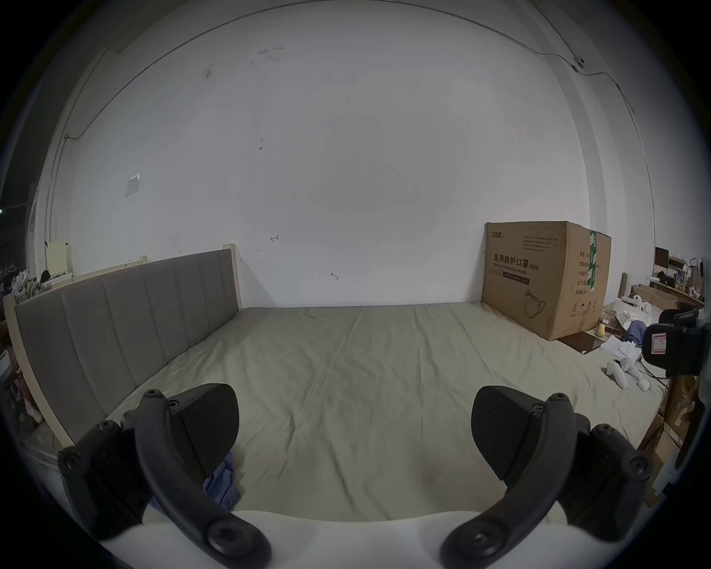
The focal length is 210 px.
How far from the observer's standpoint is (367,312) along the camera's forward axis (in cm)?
105.4

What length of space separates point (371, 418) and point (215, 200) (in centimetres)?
135.6

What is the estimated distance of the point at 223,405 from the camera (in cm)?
6.9

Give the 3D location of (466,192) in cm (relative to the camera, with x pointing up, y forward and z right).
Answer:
(55.1, 105.8, 65.5)

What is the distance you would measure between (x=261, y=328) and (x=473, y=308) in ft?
3.638

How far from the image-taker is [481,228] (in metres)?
1.111

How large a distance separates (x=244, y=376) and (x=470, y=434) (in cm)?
59.2

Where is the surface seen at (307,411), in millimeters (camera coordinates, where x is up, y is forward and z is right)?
(-285, 413, -108)

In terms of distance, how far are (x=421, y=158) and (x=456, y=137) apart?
29.6 cm

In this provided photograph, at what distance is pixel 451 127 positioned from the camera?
95.1cm

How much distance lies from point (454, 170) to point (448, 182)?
0.085 metres

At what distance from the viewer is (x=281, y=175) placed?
102.3 cm

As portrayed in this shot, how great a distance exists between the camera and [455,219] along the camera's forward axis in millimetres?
1100

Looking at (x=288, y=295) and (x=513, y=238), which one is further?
(x=288, y=295)

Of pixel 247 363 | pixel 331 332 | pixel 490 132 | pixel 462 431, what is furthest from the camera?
pixel 490 132

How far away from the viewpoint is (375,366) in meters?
0.594

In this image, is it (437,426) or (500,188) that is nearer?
(437,426)

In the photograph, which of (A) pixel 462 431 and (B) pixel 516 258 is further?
(B) pixel 516 258

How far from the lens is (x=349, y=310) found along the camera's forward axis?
108.4 centimetres

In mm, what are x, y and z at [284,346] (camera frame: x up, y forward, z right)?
(-221, 708, -258)

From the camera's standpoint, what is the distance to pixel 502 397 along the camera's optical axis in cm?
6.1

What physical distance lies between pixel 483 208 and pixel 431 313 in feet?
2.401

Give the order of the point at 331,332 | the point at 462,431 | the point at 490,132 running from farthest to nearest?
the point at 490,132
the point at 331,332
the point at 462,431
